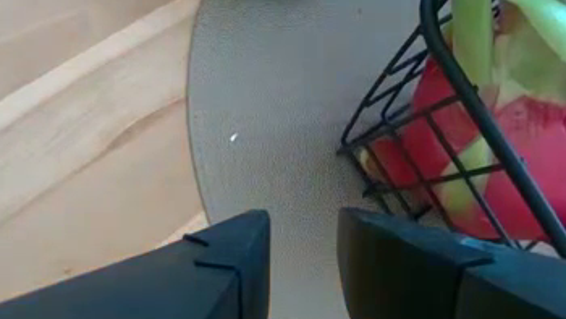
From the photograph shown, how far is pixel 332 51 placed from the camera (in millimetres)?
283

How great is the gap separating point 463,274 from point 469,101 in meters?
0.105

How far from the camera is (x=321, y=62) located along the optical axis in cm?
27.8

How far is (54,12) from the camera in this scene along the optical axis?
0.757 feet

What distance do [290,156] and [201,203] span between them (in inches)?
2.00

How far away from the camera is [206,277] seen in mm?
64

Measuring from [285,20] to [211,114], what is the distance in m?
0.070

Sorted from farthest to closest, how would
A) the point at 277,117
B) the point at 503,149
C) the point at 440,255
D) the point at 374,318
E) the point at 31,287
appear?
1. the point at 277,117
2. the point at 31,287
3. the point at 503,149
4. the point at 374,318
5. the point at 440,255

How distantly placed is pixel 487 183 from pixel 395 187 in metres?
0.046

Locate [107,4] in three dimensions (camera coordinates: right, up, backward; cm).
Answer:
(-8.3, 7.4, -24.2)

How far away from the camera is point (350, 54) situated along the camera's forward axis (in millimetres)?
287

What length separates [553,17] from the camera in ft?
0.514

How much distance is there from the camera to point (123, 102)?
232 mm

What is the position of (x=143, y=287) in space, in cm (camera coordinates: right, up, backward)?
(-1.6, -1.5, -5.9)

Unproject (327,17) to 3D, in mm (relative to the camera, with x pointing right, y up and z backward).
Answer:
(24, 78, -288)

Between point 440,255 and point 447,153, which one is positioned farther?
point 447,153

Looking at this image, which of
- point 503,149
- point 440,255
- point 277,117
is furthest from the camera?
point 277,117

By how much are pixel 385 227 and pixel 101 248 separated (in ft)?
0.519

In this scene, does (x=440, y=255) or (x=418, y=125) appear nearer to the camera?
(x=440, y=255)

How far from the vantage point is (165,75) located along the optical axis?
0.243 m

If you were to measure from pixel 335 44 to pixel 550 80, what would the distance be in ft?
0.427

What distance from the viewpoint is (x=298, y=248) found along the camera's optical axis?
0.805ft
